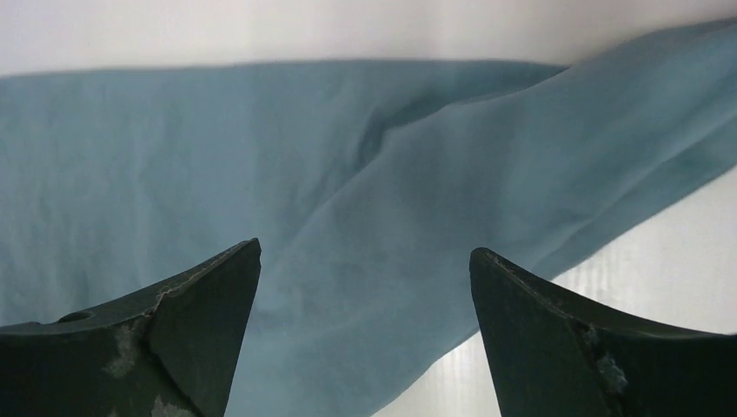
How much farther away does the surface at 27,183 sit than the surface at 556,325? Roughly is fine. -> 10 inches
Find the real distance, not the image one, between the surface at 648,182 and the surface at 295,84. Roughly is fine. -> 8 inches
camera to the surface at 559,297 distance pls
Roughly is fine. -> 4 inches
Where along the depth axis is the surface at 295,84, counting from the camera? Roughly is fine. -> 10 inches
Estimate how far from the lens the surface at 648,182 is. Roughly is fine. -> 8 inches
